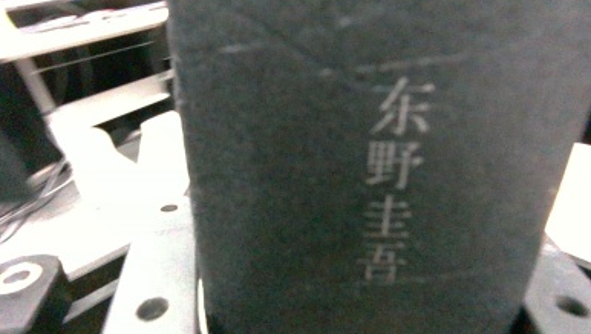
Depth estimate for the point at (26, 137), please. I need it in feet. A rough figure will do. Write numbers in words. Five feet
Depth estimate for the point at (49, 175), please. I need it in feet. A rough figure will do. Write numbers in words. Six feet
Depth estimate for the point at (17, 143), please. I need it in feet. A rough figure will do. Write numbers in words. Five feet
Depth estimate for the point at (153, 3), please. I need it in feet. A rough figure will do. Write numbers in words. Six feet
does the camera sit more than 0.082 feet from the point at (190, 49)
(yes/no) Yes
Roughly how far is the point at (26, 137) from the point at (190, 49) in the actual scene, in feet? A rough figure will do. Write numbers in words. Six feet
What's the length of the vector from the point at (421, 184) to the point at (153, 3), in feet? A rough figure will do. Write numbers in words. Seven feet
